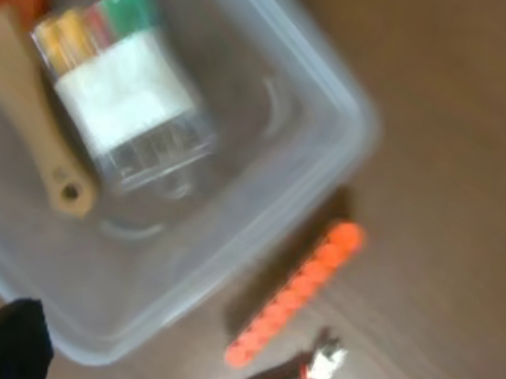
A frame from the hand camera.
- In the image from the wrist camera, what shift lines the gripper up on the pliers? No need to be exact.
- Right 2 centimetres, down 23 centimetres.
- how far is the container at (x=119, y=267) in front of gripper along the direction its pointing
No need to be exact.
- 20 centimetres.
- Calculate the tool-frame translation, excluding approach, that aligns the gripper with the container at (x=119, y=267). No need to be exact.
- Left 11 centimetres, down 15 centimetres.
